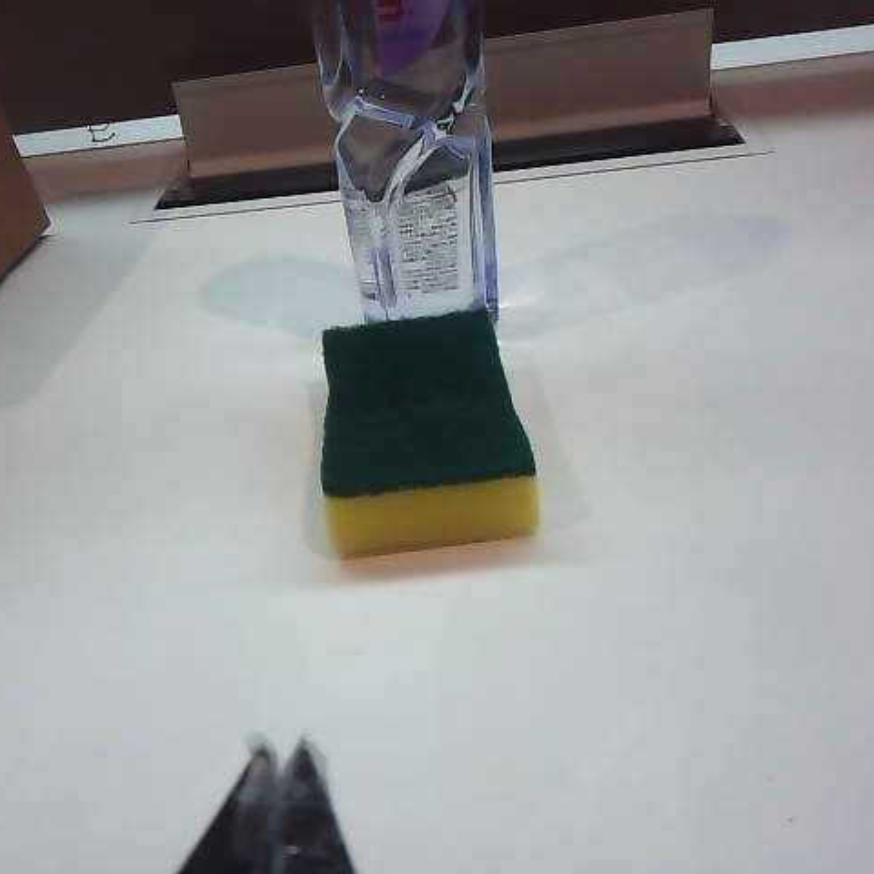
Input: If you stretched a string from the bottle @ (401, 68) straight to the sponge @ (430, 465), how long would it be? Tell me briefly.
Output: Somewhere around 13.9 centimetres.
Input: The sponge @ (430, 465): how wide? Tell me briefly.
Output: Around 6.6 centimetres, I'd say.
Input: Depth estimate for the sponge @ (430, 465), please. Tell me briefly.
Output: Roughly 26.7 centimetres.
